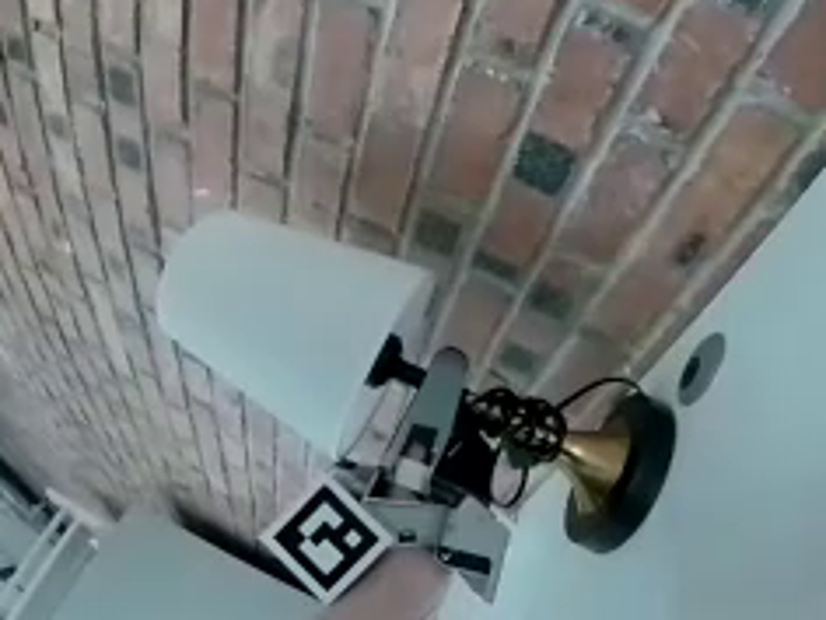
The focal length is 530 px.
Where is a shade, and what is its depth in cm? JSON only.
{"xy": [288, 313], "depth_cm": 33.5}
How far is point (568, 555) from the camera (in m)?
0.477
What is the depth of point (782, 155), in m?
0.314
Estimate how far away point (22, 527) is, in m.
2.086
